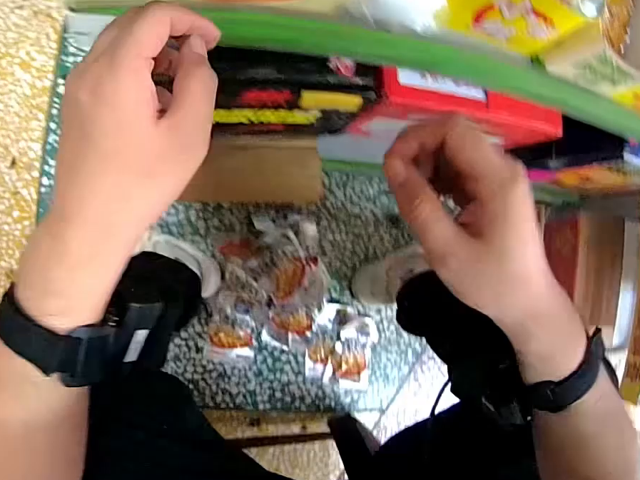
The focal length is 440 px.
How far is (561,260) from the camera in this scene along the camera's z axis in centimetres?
79.5

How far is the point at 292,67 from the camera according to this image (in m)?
0.387

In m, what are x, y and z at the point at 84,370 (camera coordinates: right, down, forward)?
(-0.120, 0.070, 0.198)

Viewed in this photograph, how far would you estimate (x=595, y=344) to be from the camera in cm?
24.2

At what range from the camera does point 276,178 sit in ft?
2.491

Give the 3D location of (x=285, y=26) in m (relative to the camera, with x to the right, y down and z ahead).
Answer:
(-0.022, -0.190, 0.362)

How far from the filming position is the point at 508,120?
1.520ft

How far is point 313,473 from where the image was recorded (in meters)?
0.786

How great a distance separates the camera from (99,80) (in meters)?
0.161

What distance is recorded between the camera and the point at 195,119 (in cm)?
19.5

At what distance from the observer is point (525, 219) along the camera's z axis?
0.692 feet

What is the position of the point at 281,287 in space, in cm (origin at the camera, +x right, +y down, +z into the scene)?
(-6.0, 7.5, 69.2)
